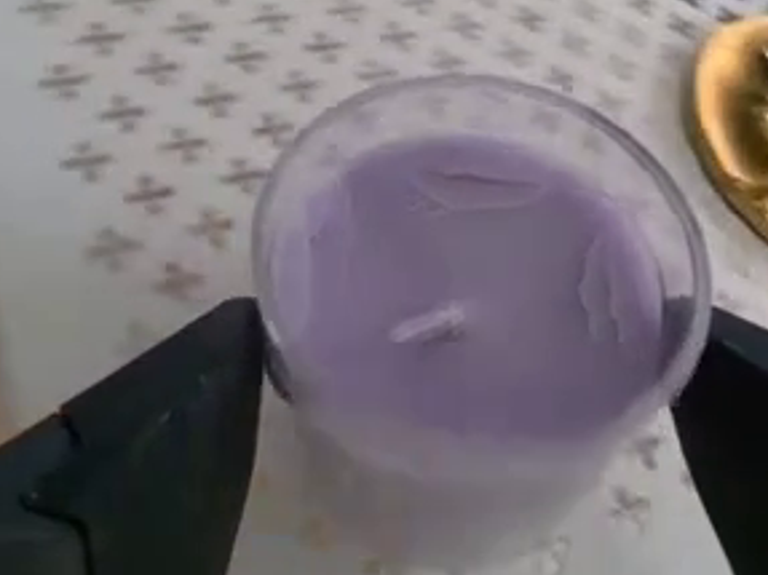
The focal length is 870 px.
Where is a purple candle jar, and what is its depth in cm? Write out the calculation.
Location: (483, 252)
Opposite edges: (276, 384), (693, 224)
Span in the image = sqrt((693 - 276)^2 + (384 - 224)^2) = 447 px
Real span ≈ 5.3 cm
Distance from the camera = focal length * real span / span in the image = 870 * 5.3 / 447 = 10.3 cm
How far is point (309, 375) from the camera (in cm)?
9.5
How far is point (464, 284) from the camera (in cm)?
10.1
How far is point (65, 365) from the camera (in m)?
0.122
